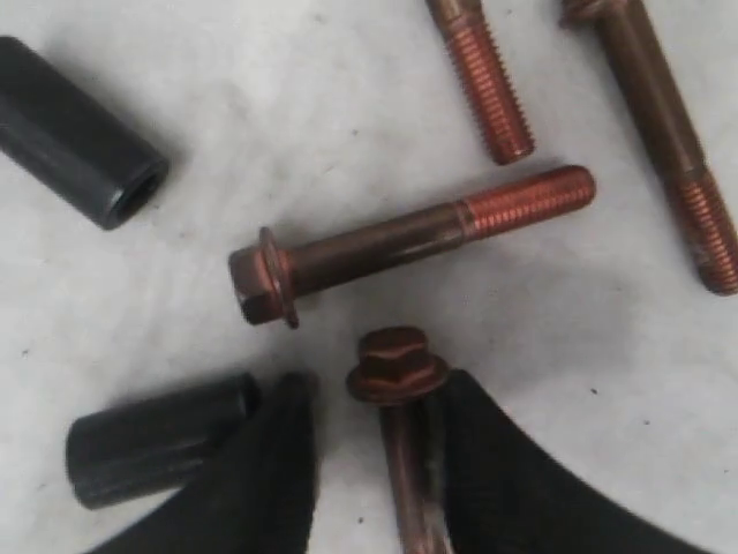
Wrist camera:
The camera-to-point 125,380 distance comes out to 115mm.
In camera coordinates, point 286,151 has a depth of 114mm.
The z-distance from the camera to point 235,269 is 105mm.
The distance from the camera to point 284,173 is 114mm.
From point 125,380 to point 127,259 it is 24mm.
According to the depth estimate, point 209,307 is 115mm from the camera.
